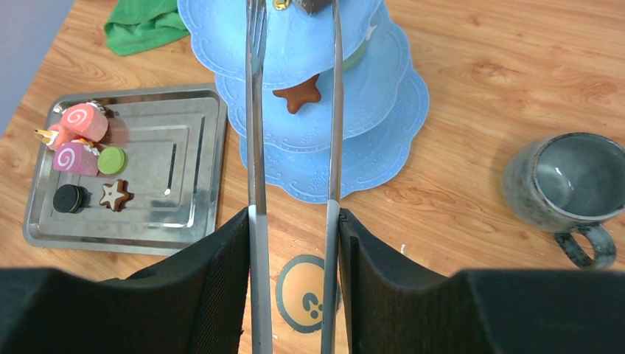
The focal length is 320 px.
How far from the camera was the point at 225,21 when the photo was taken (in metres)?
0.243

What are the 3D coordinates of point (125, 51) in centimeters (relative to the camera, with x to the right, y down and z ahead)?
(-31.7, -21.2, 54.2)

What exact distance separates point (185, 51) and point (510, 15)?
478mm

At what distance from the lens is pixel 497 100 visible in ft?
1.272

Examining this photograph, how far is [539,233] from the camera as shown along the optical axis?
349mm

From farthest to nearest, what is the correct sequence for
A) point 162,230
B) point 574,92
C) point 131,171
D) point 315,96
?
point 131,171 → point 162,230 → point 574,92 → point 315,96

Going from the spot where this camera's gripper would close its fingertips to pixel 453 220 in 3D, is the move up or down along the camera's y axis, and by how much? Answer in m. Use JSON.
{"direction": "down", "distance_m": 0.035}

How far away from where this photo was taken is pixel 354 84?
0.322 meters

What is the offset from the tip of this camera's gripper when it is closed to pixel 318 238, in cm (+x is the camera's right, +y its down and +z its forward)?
(1.7, 6.2, 25.7)

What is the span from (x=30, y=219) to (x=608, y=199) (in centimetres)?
76.9

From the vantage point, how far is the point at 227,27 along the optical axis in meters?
0.243

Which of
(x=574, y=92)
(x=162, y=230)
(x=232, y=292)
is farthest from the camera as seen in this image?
(x=162, y=230)

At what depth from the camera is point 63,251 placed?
1.629 ft

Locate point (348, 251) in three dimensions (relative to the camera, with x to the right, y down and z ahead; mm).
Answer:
(13, 26, 109)

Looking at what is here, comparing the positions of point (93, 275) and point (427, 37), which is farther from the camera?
point (93, 275)

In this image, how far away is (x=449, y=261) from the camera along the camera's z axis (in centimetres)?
36.4

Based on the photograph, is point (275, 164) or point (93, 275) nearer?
point (275, 164)

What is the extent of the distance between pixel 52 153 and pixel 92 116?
13.0 centimetres

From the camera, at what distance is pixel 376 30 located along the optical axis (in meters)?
0.320

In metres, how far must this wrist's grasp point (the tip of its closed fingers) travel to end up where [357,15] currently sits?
0.160

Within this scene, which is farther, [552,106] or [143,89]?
[143,89]

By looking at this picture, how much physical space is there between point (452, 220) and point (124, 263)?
1.507ft

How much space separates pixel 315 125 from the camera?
321 mm

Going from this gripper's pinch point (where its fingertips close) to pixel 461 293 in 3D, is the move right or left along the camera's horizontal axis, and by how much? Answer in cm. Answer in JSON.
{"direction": "right", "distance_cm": 2.4}

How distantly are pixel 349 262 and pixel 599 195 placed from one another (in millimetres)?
336

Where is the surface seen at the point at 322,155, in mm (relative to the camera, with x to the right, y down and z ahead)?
(17, -25, 422)

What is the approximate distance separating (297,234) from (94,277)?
32.3 centimetres
